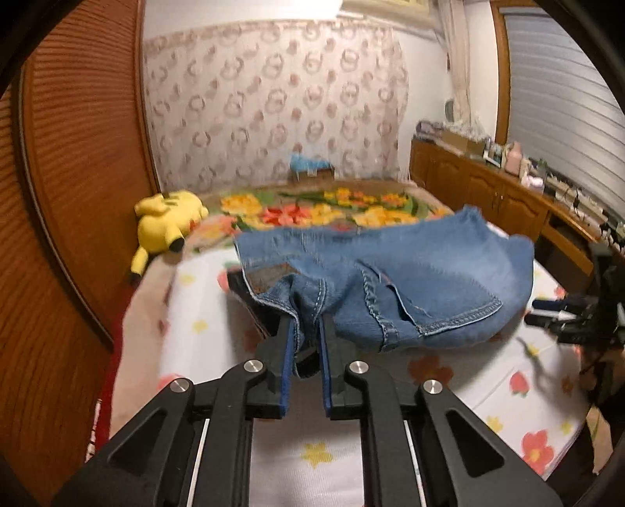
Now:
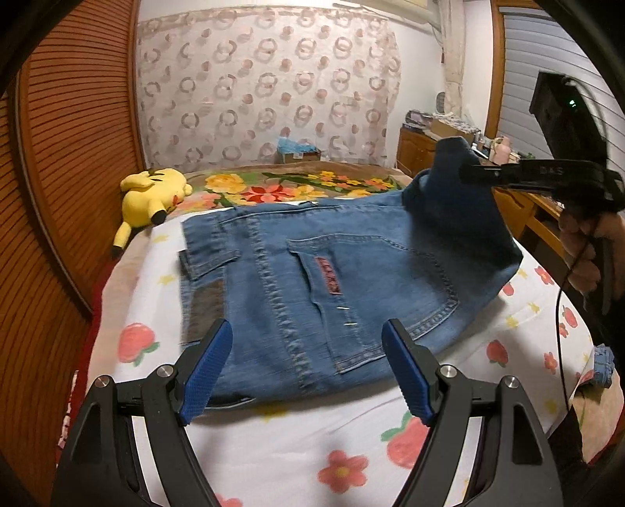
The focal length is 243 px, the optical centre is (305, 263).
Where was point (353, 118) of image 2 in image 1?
[364, 132]
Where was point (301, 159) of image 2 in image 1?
[316, 177]
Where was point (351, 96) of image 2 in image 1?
[361, 109]
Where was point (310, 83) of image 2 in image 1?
[320, 98]
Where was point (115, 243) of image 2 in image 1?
[133, 269]
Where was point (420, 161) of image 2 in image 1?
[433, 172]
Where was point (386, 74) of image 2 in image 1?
[394, 85]
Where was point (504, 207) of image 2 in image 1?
[518, 216]
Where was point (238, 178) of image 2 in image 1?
[254, 199]
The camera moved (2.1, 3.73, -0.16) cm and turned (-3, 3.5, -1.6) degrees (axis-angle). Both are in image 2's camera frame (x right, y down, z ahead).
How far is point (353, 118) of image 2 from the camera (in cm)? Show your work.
Same point in image 1: (364, 132)
Lens distortion: too large to triangulate
Depth ≈ 176.4 cm
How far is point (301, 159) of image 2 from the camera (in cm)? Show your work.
Same point in image 1: (316, 177)
Lens distortion: too large to triangulate
Depth ≈ 172.3 cm
